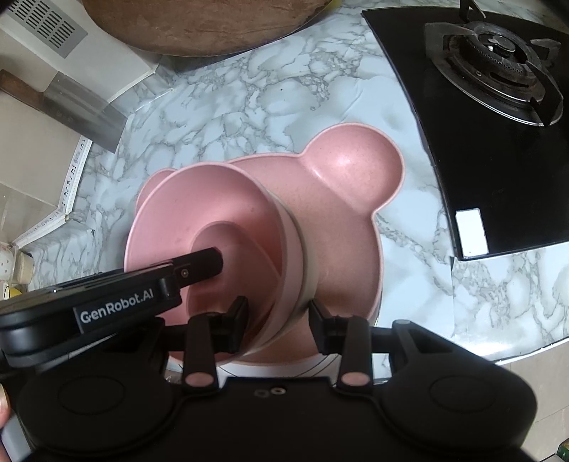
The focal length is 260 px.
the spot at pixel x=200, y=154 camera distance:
314 mm
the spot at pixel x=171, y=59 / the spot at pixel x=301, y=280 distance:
503 mm
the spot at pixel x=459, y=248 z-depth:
177 mm
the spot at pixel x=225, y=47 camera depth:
334 mm
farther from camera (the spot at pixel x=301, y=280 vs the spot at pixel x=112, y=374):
the spot at pixel x=301, y=280
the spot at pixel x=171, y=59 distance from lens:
390 mm
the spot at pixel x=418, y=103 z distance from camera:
221 mm
